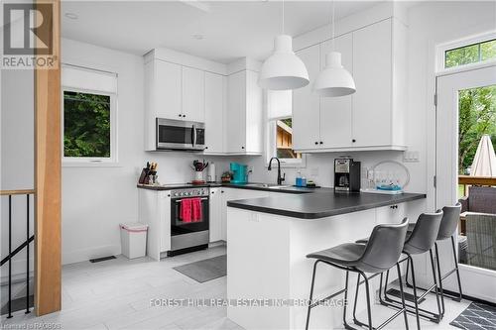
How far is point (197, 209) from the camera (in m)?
4.203
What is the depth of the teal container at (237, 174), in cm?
499.6
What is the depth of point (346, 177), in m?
3.385
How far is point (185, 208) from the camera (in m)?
4.086
